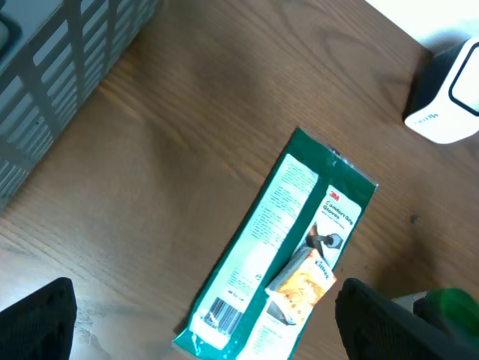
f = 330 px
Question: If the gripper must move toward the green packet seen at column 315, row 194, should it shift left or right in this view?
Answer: right

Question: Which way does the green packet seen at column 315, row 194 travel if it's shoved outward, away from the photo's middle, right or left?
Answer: right

